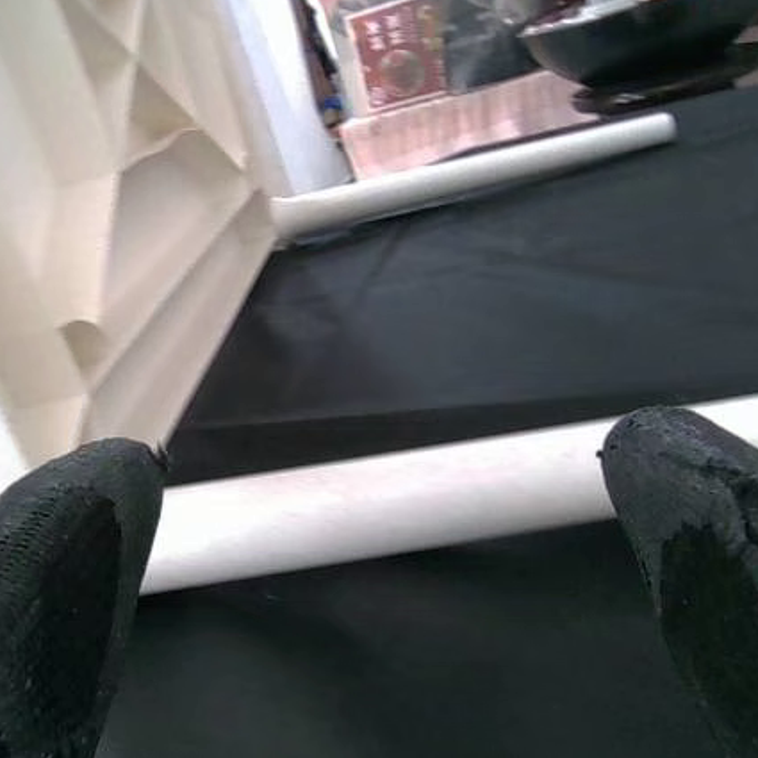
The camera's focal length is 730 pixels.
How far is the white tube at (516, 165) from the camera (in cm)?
63.6
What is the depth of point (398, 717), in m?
0.197
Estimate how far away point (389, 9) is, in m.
1.366
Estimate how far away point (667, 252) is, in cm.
42.8
